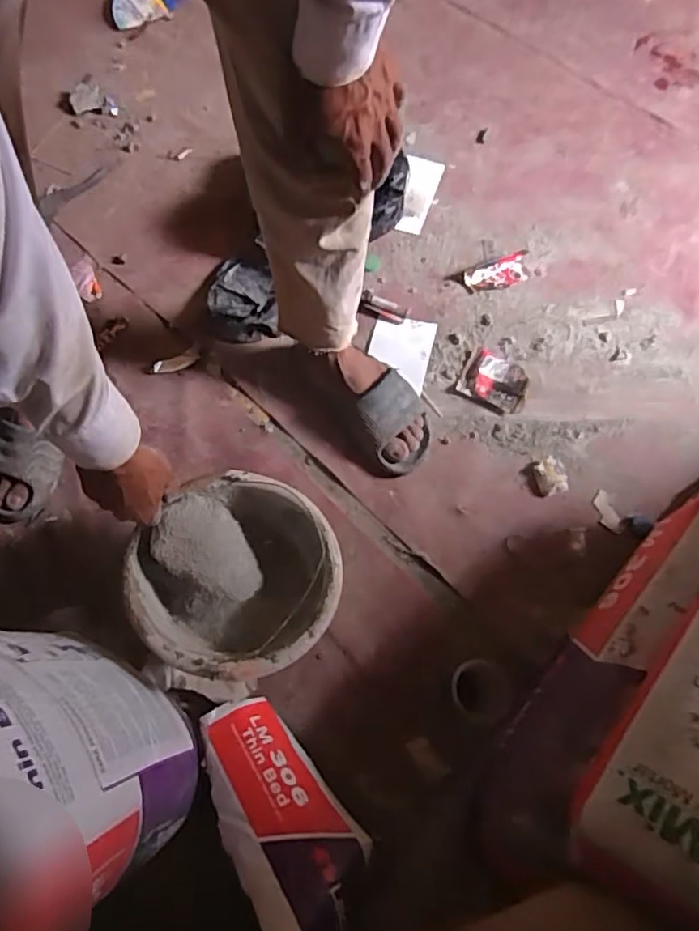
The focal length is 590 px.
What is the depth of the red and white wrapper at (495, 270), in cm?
102.6
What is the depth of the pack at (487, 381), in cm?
95.3
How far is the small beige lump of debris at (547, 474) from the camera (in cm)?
89.7
